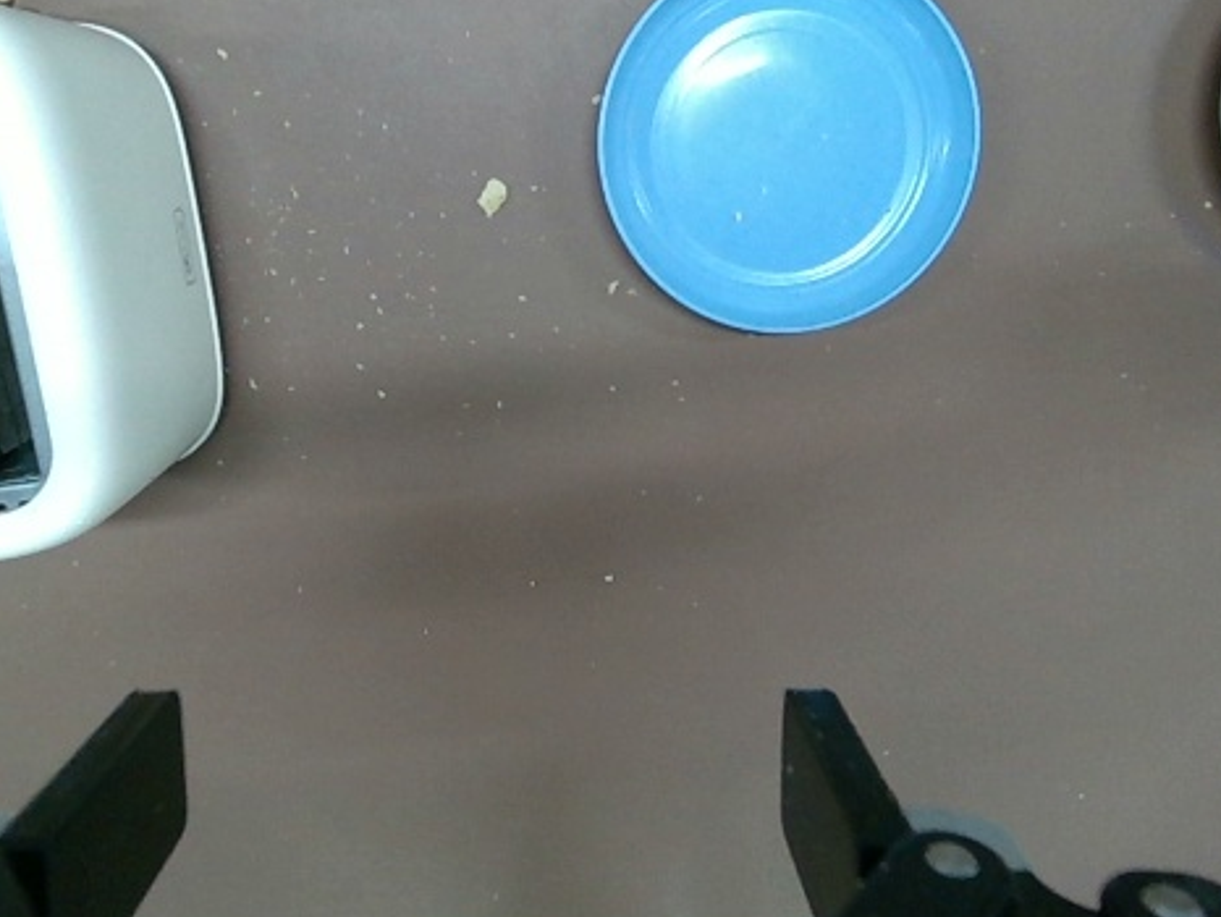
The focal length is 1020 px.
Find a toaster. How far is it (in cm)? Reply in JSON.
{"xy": [9, 145], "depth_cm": 37.5}
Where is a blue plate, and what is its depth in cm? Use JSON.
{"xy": [789, 106], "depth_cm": 53.2}
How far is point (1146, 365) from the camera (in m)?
0.572
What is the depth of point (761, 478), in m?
0.576
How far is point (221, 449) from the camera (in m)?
0.563
